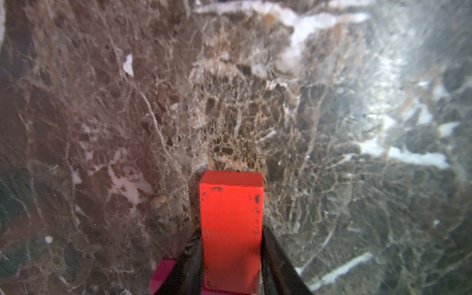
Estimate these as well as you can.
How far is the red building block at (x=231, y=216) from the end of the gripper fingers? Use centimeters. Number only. 2.5
